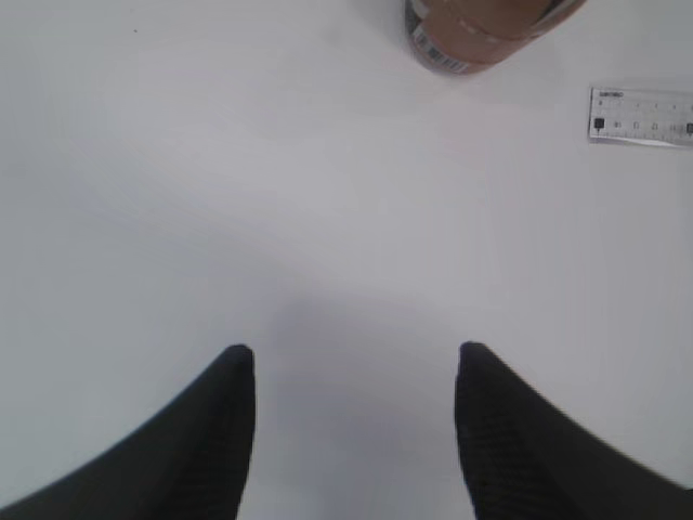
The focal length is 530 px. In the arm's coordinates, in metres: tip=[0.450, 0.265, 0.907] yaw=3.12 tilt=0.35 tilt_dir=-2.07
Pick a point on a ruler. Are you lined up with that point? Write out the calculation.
Ruler: pixel (653, 118)
Where the gripper would land: (305, 293)
Gap right in the image ≈ 0.179 m
Gap up in the image ≈ 0.087 m
Image right, in the arm's axes = (cos(yaw), sin(yaw)) = (cos(3.12), sin(3.12)) = (-1.000, 0.022)
Image up, in the arm's axes = (-sin(yaw), cos(yaw)) = (-0.022, -1.000)
Move = gap right · image right + gap up · image up = 0.179 · (-1.000, 0.022) + 0.087 · (-0.022, -1.000) = (-0.181, -0.083) m
Goal = tip + move = (0.450, 0.265) + (-0.181, -0.083) = (0.269, 0.182) m
Distance to move = √((-0.181)² + (-0.083)²) = 0.199 m
Lined up (within 0.02 m)? 0.199 ≥ 0.02, so no
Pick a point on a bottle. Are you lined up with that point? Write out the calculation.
Bottle: pixel (460, 37)
Where the gripper would land: (305, 293)
Gap right in the image ≈ 0.057 m
Gap up in the image ≈ 0.107 m
Image right, in the arm's axes = (cos(yaw), sin(yaw)) = (cos(3.12), sin(3.12)) = (-1.000, 0.022)
Image up, in the arm's axes = (-sin(yaw), cos(yaw)) = (-0.022, -1.000)
Move = gap right · image right + gap up · image up = 0.057 · (-1.000, 0.022) + 0.107 · (-0.022, -1.000) = (-0.059, -0.106) m
Goal = tip + move = (0.450, 0.265) + (-0.059, -0.106) = (0.391, 0.159) m
Distance to move = √((-0.059)² + (-0.106)²) = 0.121 m
Lined up (within 0.02 m)? 0.121 ≥ 0.02, so no
